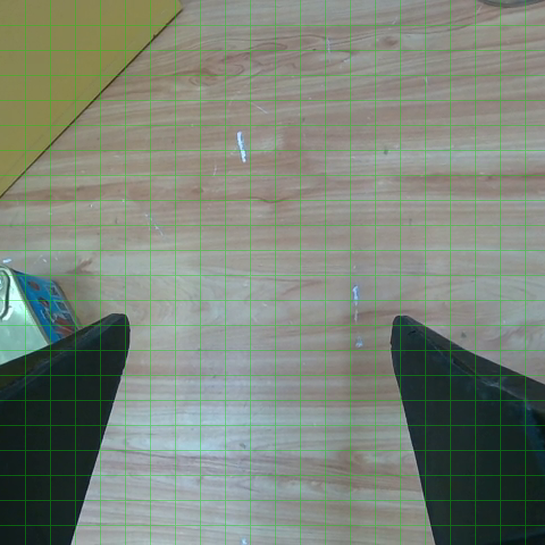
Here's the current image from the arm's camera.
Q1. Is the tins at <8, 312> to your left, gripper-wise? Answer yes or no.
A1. Yes.

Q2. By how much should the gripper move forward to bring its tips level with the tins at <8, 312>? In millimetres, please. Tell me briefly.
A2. 90 millimetres more.

